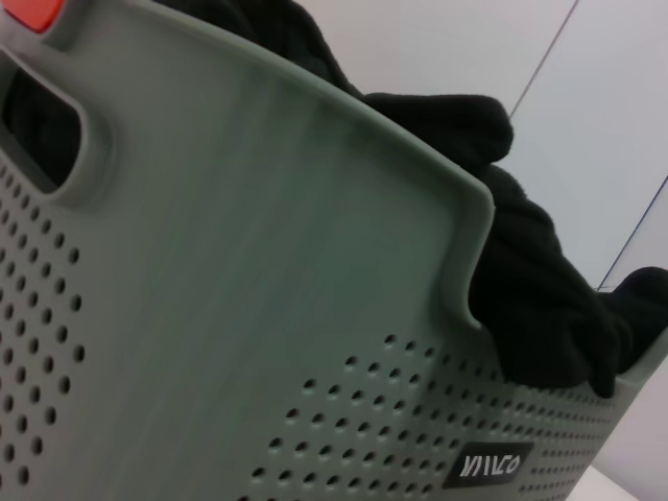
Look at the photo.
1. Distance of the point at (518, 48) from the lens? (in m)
0.599 m.
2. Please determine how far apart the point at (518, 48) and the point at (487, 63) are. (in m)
I get 0.034 m.
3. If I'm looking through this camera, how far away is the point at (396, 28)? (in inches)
21.4 in.
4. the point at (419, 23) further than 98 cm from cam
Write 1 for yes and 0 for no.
0
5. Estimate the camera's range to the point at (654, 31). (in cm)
Estimated at 74.6 cm.
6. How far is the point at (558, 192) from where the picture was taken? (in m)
Close to 0.782 m.
